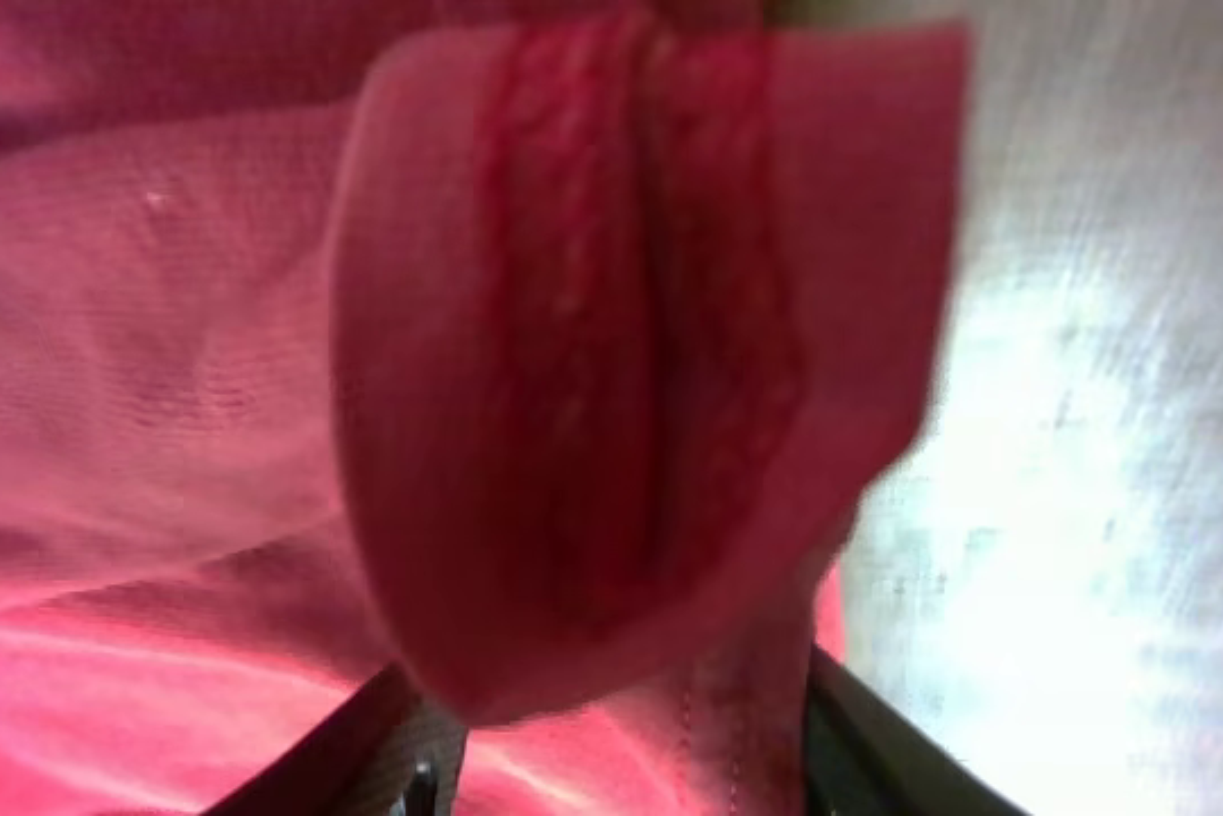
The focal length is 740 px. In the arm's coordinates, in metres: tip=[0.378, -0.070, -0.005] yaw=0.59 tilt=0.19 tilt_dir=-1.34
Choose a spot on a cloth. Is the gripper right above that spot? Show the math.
Cloth: at (234, 202)
Where the gripper would land: (613, 641)
Gap right in the picture ≈ -0.036 m
Gap up in the picture ≈ 0.059 m
Picture right, in the arm's axes = (cos(yaw), sin(yaw)) = (cos(0.59), sin(0.59)) = (0.831, 0.556)
Picture up, in the arm's axes = (-sin(yaw), cos(yaw)) = (-0.556, 0.831)
Move = gap right * picture right + gap up * picture up = -0.036 * (0.831, 0.556) + 0.059 * (-0.556, 0.831) = (-0.063, 0.029) m
New position = tip + move = (0.378, -0.070) + (-0.063, 0.029) = (0.315, -0.041) m
Distance to move = sqrt((-0.063)^2 + 0.029^2) = 0.069 m
Lined up (within 0.02 m)? 0.069 >= 0.02, so no
